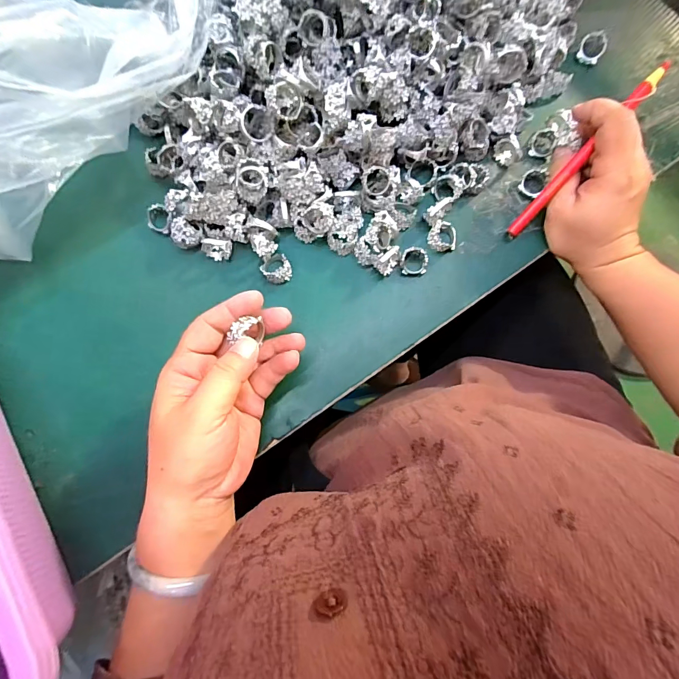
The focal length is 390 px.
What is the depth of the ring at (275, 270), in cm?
31.0
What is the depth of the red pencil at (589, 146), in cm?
29.2
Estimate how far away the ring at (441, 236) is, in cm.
31.8
